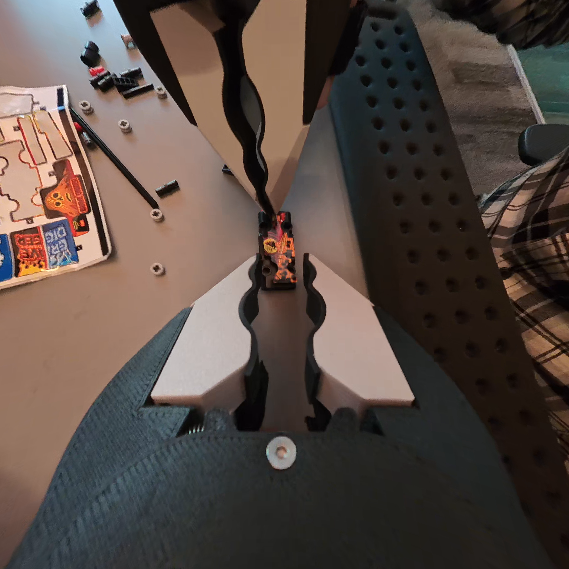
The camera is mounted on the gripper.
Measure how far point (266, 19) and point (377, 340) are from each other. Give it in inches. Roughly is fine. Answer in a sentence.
Point (266, 19) and point (377, 340) are 5 inches apart.

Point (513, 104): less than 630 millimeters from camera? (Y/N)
N.

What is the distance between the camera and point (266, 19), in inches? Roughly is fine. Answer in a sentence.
In this image, the depth of point (266, 19) is roughly 3 inches.

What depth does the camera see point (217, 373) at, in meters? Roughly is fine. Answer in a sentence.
From where the picture was taken, point (217, 373) is about 0.07 meters away.

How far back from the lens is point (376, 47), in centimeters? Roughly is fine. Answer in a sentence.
Point (376, 47) is at a depth of 21 centimeters.

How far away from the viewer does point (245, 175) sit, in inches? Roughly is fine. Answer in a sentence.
Relative to the camera, point (245, 175) sits at a depth of 5 inches.

